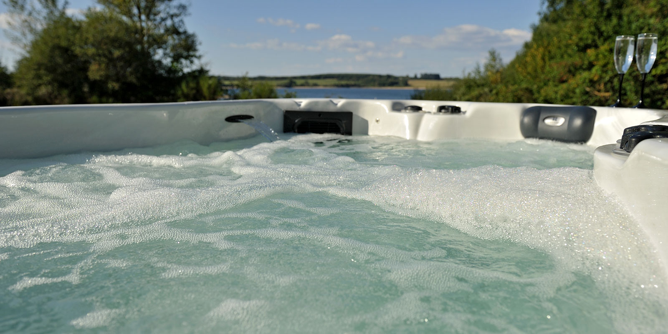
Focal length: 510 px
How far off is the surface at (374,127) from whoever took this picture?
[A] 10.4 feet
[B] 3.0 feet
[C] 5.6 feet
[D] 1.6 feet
C
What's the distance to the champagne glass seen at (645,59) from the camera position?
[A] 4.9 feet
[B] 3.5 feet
A
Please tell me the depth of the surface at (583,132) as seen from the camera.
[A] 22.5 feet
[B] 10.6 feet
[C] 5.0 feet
C
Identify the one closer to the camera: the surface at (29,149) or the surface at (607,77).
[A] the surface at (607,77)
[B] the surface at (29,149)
B
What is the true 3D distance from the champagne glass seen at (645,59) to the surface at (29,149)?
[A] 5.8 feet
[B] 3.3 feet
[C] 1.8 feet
A
